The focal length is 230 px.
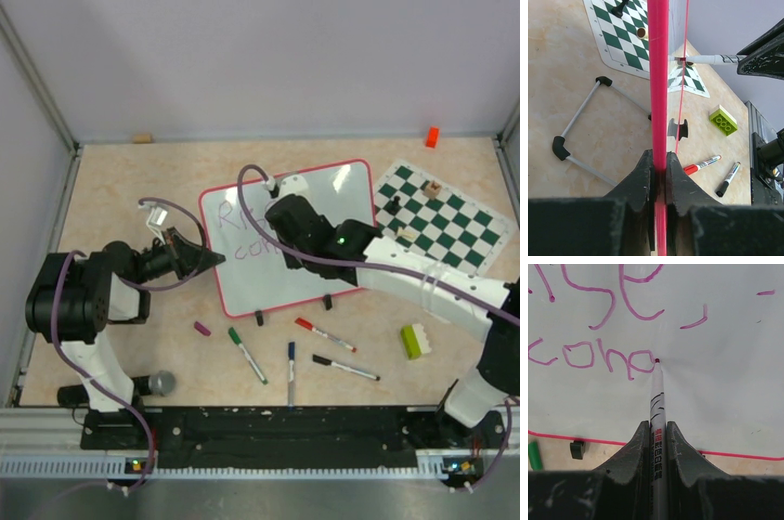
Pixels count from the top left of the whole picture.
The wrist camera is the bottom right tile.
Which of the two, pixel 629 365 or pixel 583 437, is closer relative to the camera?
pixel 629 365

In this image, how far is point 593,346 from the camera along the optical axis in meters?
0.179

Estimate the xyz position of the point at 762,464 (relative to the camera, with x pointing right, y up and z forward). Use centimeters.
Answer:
(15.2, -10.3, 31.8)

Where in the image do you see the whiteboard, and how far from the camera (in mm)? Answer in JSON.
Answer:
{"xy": [771, 360], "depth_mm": 174}

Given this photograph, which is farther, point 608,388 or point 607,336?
point 608,388

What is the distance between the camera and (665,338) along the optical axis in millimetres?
168

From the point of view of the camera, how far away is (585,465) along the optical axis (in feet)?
1.026

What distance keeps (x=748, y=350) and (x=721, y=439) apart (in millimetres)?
133

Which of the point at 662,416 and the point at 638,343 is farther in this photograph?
the point at 638,343

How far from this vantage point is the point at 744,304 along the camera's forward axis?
143 mm

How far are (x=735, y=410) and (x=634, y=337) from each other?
0.124 meters

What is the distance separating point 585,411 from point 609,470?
7.26 inches

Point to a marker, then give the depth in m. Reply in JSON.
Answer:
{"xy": [657, 392], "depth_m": 0.157}

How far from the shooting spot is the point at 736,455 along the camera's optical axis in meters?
0.297

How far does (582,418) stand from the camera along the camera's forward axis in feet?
0.841

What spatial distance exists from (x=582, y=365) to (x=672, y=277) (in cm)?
10.4

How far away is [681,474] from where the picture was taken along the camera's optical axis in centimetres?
6.4

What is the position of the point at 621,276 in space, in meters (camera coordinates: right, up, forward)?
(-0.020, 0.068, 0.137)

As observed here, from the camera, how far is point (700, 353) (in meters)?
0.176
